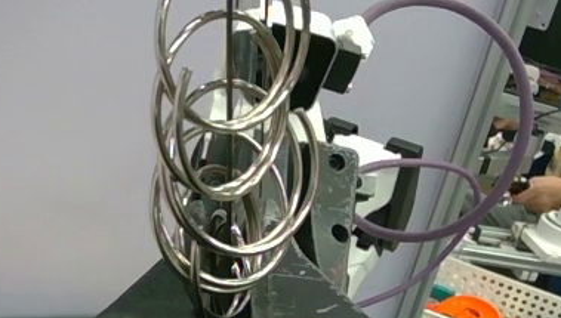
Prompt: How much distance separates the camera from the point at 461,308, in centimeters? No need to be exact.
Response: It's about 111 centimeters away.

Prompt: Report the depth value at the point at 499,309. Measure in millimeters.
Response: Approximately 1158 millimeters.

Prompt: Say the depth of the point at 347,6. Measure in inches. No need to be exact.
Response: Its depth is about 31 inches.

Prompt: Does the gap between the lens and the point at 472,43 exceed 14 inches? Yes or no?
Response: Yes.

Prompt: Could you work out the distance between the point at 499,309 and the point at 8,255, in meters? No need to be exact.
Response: ~0.82 meters

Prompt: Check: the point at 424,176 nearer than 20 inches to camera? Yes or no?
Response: No.

